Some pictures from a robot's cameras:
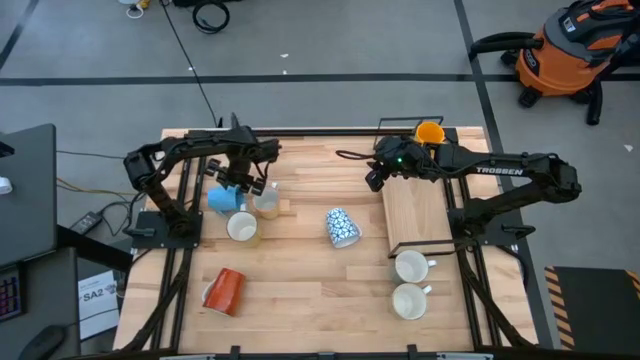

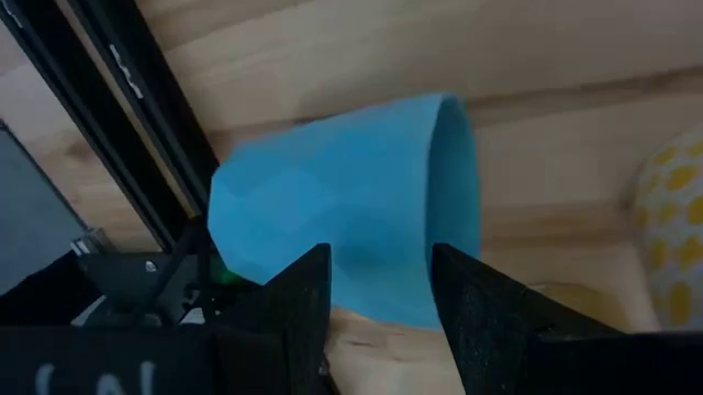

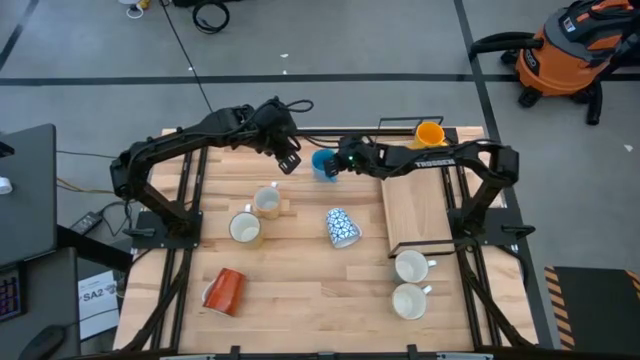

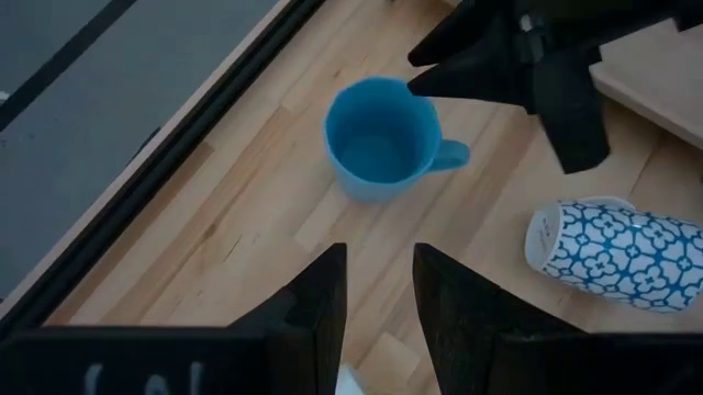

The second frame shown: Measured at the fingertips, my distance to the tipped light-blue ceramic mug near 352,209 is 0.02 m.
